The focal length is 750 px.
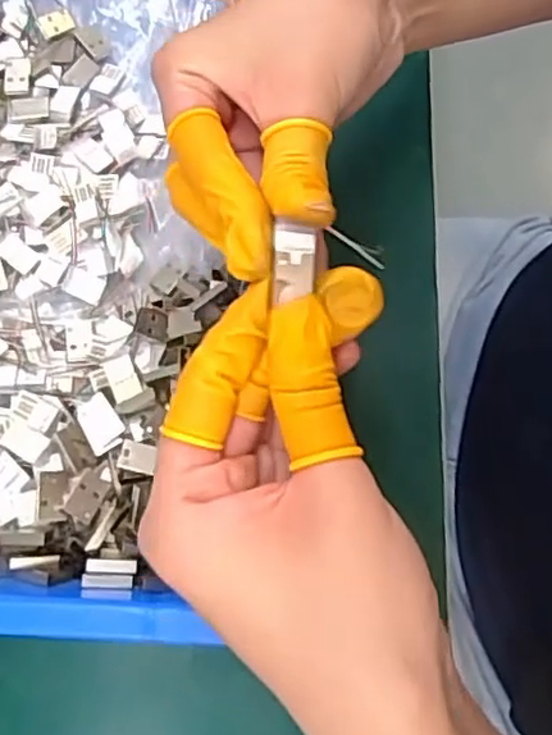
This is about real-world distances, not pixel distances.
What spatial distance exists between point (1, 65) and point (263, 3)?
17.2 cm

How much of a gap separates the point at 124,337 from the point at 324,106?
13.9cm

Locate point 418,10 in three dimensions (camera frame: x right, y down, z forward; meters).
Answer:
(0.052, -0.129, 0.256)

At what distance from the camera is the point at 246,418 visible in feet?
0.760

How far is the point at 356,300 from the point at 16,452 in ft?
0.539

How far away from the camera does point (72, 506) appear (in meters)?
0.298

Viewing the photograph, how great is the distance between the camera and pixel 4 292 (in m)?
0.324

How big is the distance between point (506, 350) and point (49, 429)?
241 millimetres

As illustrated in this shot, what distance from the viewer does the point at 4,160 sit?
332 mm

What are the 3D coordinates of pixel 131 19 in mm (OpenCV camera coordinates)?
(-74, -176, 350)

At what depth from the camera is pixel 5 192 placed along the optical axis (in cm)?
32.9

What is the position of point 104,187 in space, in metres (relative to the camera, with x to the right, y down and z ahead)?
(-0.079, -0.082, 0.331)

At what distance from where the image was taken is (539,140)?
1199 millimetres

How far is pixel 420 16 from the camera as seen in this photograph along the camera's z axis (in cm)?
25.8

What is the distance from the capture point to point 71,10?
1.146ft

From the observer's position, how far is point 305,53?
223 mm

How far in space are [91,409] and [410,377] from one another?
5.41 inches

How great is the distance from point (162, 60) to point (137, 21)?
0.138m
